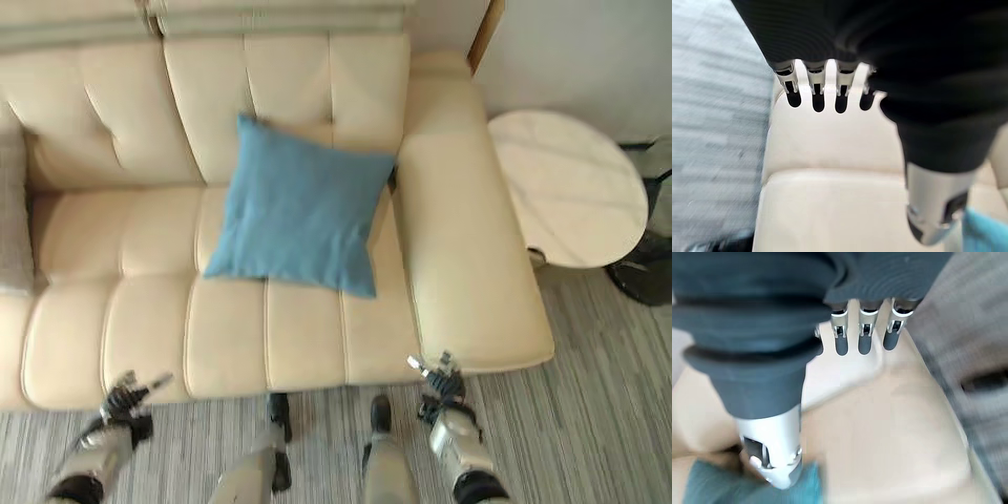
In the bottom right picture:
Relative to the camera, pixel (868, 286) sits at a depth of 64 millimetres.
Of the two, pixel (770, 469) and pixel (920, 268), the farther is pixel (770, 469).
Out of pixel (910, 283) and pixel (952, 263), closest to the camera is pixel (910, 283).
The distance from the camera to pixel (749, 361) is 49 millimetres.
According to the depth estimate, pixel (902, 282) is 64 millimetres from the camera.
